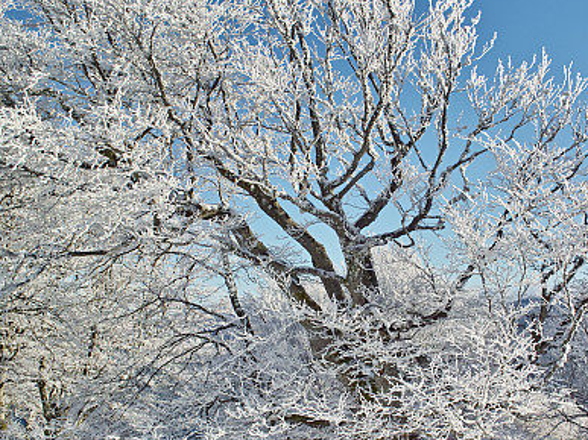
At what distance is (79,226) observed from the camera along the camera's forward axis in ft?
34.9

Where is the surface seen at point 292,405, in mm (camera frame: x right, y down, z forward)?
(-1, 2461, 9559)

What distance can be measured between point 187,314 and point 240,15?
5.08 metres

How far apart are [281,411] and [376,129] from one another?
444 centimetres

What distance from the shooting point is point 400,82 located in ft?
37.6

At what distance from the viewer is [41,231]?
1121 centimetres

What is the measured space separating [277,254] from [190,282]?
5.48ft

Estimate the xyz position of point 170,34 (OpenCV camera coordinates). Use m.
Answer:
(-1.92, -2.97, 11.82)

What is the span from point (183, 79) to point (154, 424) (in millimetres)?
5307

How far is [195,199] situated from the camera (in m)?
10.7

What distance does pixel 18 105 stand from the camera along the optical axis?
397 inches

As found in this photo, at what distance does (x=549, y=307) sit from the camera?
10398 mm

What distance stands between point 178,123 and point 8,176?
243 cm

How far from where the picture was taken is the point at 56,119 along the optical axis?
11.1 m

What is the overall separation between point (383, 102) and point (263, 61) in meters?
2.03

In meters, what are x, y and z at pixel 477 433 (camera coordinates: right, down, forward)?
(2.33, 2.71, 8.88)

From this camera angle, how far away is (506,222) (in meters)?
9.79

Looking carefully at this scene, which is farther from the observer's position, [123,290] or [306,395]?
[123,290]

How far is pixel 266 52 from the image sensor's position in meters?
11.6

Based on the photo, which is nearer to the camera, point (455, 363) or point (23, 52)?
point (455, 363)
